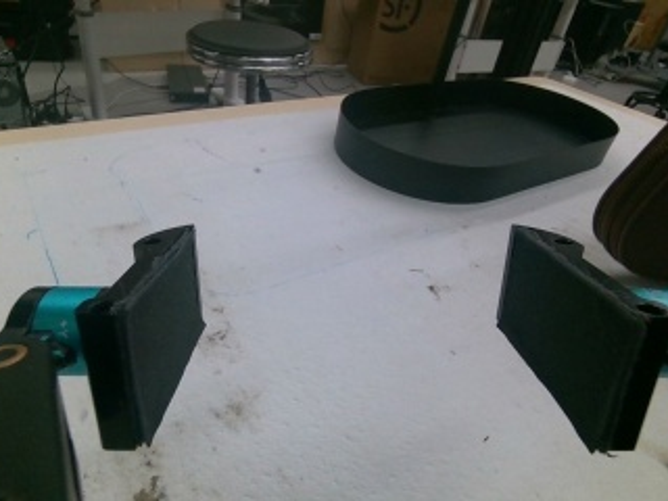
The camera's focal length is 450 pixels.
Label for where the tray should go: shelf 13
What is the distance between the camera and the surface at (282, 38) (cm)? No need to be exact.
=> 115 cm
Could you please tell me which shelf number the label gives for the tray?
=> The label gives shelf 13 for the tray.
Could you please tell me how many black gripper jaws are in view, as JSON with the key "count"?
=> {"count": 2}
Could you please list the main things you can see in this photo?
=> I can see a black tray on a white tabletop, black gripper jaws, a dark brown object at the right edge, a round stool and a cardboard box.
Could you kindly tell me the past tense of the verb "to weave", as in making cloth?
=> Wove
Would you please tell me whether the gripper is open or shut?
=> The gripper is open, with a clear gap between its jaws.
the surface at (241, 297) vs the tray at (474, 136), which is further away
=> The tray at (474, 136)
